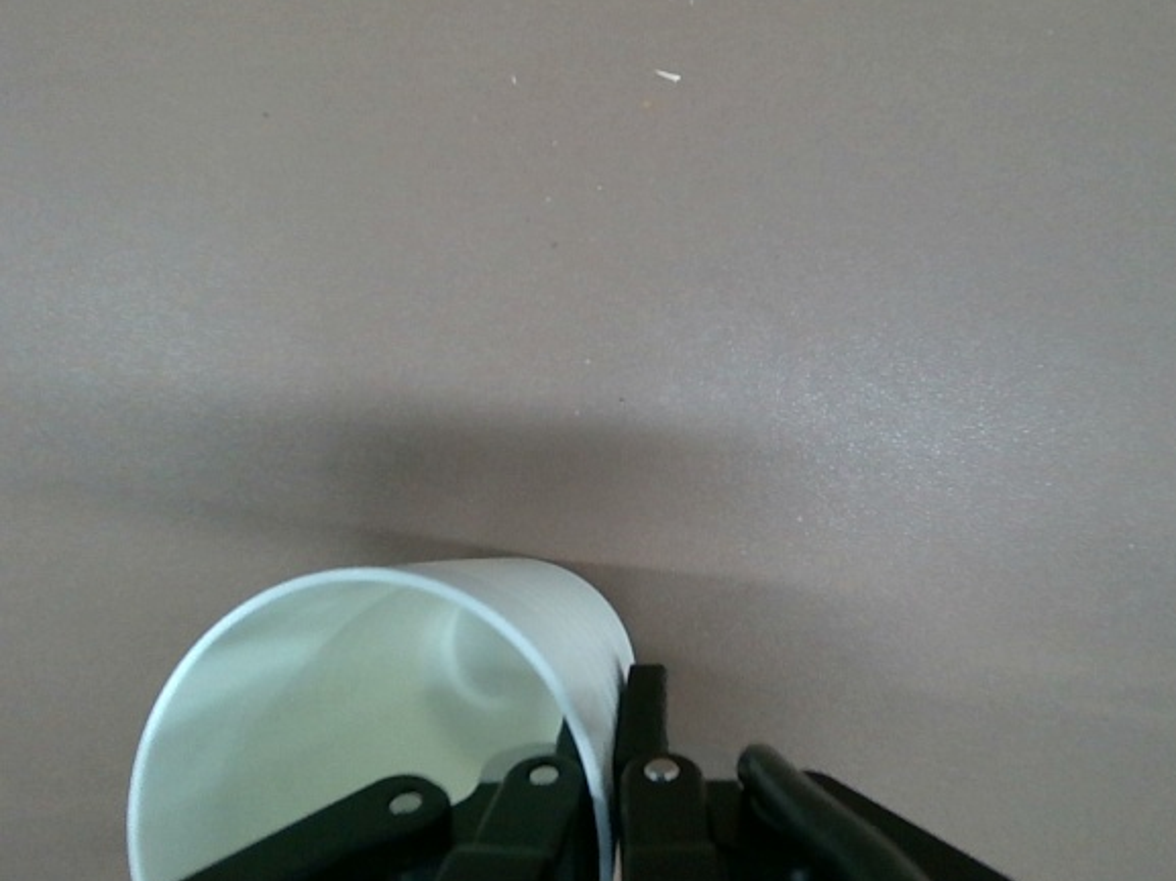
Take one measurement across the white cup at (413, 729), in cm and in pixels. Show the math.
Physical span ≈ 7.1 cm
Edge pixels: (146, 727), (615, 731)
Span in pixels = √((615 − 146)² + (731 − 727)²) = 469 px
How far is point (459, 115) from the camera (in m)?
0.200
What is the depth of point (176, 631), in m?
0.197
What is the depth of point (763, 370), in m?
0.197
